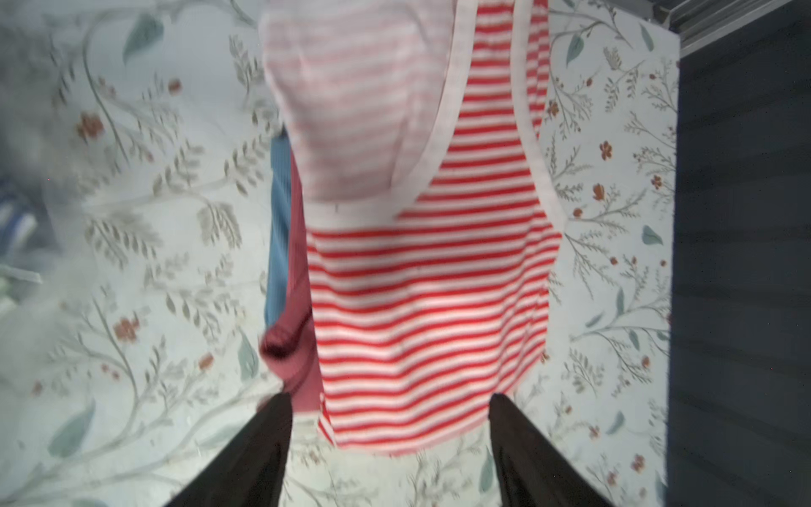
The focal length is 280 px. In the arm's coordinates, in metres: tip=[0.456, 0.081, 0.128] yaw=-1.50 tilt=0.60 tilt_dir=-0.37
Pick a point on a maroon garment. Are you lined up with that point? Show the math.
Maroon garment: pixel (288, 351)
Where the gripper would land if lowered vertically: (362, 357)
Offset right in the image ≈ -0.038 m
Offset up in the image ≈ 0.003 m
Image right, in the arm's axes = (cos(yaw), sin(yaw)) = (cos(-1.50), sin(-1.50)) = (0.071, -0.997)
Image up, in the arm's axes = (-sin(yaw), cos(yaw)) = (0.997, 0.071)
Move = offset right * image right + offset up * image up = -0.038 * (0.071, -0.997) + 0.003 * (0.997, 0.071) = (0.000, 0.038) m
Goal = tip + move = (0.456, 0.081) + (0.000, 0.038) = (0.456, 0.119) m
Distance to move = sqrt(0.000^2 + 0.038^2) = 0.038 m
Lined up (within 0.02 m)? 0.038 >= 0.02, so no
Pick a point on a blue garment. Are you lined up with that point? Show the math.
Blue garment: pixel (283, 191)
Where the gripper would land if lowered vertically: (362, 357)
Offset right in the image ≈ -0.046 m
Offset up in the image ≈ 0.089 m
Image right, in the arm's axes = (cos(yaw), sin(yaw)) = (cos(-1.50), sin(-1.50)) = (0.071, -0.997)
Image up, in the arm's axes = (-sin(yaw), cos(yaw)) = (0.997, 0.071)
Move = offset right * image right + offset up * image up = -0.046 * (0.071, -0.997) + 0.089 * (0.997, 0.071) = (0.085, 0.052) m
Goal = tip + move = (0.456, 0.081) + (0.085, 0.052) = (0.541, 0.133) m
Distance to move = sqrt(0.085^2 + 0.052^2) = 0.100 m
Lined up (within 0.02 m)? 0.100 >= 0.02, so no
